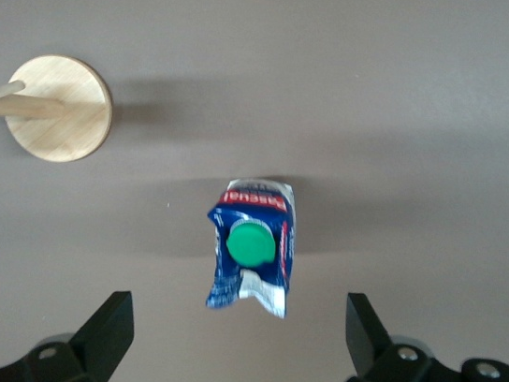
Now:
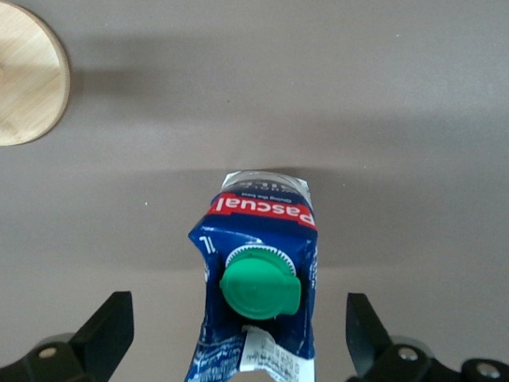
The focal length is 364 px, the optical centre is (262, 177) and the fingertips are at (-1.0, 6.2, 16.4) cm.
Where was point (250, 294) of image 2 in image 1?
[244, 249]
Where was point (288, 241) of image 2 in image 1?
[269, 218]
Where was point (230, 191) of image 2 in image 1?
[233, 189]
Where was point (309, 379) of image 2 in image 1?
[281, 300]
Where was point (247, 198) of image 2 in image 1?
[243, 194]
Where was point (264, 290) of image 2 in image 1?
[253, 247]
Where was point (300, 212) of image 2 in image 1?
[277, 201]
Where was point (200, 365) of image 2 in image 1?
[215, 293]
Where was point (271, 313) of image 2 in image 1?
[257, 260]
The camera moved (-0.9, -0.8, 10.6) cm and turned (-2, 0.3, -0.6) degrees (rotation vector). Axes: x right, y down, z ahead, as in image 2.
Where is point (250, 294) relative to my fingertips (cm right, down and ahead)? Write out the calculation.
Match in image 1: (244, 249)
Lens distortion: small
With the camera's turn undone = (244, 249) rotated by (2, -0.3, 0.6) degrees = (242, 236)
Parallax in y = 236 - 294 = -58 px
Pixels from centre = 236 - 177 = 59 px
Depth = (focal length * move down - pixels from centre * move ahead) / parallax = (364 * (-0.8) - 59 * 10.6) / (-58) = (-291.2 - 625.4) / (-58) = -916.6 / (-58) = 15.8 cm
Right of the camera = (x - centre x) * depth / focal length = (250 - 262) * 15.8 / 364 = -0.5 cm
Down from the camera = (y - centre y) * depth / focal length = (294 - 177) * 15.8 / 364 = 5.1 cm
Offset = (right, down, depth) - fingertips = (-0.5, 5.1, 15.8) - (-1.0, 6.2, 16.4) = (0.5, -1.1, -0.6) cm
Between the fingers? maybe
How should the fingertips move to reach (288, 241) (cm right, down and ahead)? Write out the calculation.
Match in image 1: (269, 218)
Lens distortion: small
With the camera's turn undone = (269, 218) rotated by (2, -0.3, 0.6) degrees = (267, 205)
Parallax in y = 205 - 241 = -36 px
Pixels from centre = 205 - 177 = 28 px
Depth = (focal length * move down - pixels from centre * move ahead) / parallax = (364 * (-0.8) - 28 * 10.6) / (-36) = (-291.2 - 296.8) / (-36) = -588 / (-36) = 16.3 cm
Right of the camera = (x - centre x) * depth / focal length = (288 - 262) * 16.3 / 364 = 1.2 cm
Down from the camera = (y - centre y) * depth / focal length = (241 - 177) * 16.3 / 364 = 2.9 cm
Offset = (right, down, depth) - fingertips = (1.2, 2.9, 16.3) - (-1.0, 6.2, 16.4) = (2.2, -3.3, -0.1) cm
Between the fingers? no
